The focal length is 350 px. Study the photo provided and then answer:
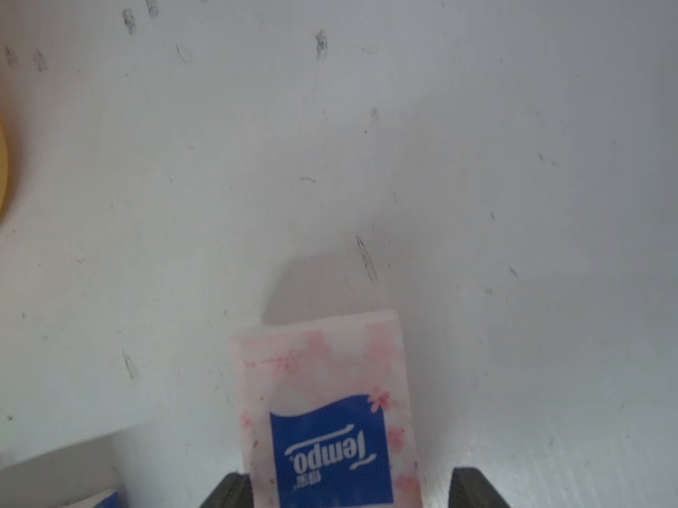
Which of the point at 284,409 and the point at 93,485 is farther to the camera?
the point at 93,485

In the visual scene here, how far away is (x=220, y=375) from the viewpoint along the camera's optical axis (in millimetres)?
126

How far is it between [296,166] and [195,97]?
0.047 metres

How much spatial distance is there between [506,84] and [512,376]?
0.097 metres

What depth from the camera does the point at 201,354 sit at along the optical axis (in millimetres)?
127

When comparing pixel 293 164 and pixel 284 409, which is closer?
pixel 284 409

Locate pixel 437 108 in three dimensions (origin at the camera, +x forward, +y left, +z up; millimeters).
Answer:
(134, -35, 49)

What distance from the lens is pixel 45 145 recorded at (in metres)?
0.135

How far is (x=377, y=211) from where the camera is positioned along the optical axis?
0.131 metres

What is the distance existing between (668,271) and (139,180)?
192 millimetres

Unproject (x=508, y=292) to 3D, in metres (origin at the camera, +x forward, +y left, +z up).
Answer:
(0.127, -0.059, -0.013)

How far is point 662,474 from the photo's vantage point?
121 millimetres

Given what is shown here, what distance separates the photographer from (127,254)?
0.131 meters

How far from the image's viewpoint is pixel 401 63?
13.6 centimetres

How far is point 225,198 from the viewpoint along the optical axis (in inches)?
5.21

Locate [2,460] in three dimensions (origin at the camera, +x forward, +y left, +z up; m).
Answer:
(0.125, 0.134, -0.076)

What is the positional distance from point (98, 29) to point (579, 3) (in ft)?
0.592

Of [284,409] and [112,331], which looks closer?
[284,409]

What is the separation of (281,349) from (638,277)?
123 mm

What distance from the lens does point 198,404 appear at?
0.125m

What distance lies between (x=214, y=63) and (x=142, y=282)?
0.084 meters
